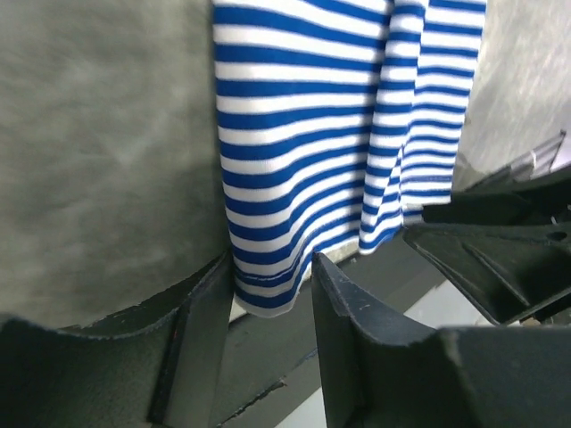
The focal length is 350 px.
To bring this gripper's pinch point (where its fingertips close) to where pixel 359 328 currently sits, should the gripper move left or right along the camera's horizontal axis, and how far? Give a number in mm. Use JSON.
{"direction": "right", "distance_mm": 21}

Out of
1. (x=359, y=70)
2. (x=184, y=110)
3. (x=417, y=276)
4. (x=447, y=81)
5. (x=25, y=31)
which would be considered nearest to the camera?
(x=25, y=31)

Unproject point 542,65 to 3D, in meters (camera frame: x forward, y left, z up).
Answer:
(0.333, -0.249, 0.146)

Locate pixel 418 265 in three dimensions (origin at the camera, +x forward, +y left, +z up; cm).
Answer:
(32.3, -12.5, -4.6)

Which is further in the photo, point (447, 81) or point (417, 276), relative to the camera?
point (417, 276)

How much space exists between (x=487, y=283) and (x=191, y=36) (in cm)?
21.2

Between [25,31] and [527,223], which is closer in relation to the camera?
[25,31]

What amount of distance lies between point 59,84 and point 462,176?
31.1 cm

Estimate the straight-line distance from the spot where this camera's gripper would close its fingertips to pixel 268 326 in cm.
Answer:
6.0

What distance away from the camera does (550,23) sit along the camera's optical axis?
30.1 centimetres

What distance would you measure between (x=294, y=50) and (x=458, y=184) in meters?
0.250

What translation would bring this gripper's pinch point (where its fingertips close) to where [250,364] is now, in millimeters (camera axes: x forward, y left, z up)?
(44, 13, -65)

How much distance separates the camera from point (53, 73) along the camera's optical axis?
0.270ft

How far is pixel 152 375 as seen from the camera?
0.210ft

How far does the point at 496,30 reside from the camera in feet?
0.770

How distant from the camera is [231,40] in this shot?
10.2 cm

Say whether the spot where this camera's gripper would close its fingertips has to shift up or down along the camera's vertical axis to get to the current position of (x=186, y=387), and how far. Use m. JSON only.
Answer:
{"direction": "down", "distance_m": 0.024}

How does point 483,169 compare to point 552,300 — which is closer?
point 552,300

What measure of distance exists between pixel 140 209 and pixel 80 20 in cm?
5.4

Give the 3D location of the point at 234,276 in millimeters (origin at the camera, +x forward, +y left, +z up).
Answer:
(146, 21, -25)

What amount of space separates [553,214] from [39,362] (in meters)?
0.277

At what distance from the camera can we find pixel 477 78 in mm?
246

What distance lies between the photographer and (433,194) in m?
0.230

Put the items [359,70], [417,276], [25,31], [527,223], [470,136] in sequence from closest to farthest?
[25,31] < [359,70] < [527,223] < [470,136] < [417,276]

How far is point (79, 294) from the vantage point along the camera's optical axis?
11.0 cm

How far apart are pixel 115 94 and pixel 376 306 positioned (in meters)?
0.088

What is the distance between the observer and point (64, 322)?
0.364 ft
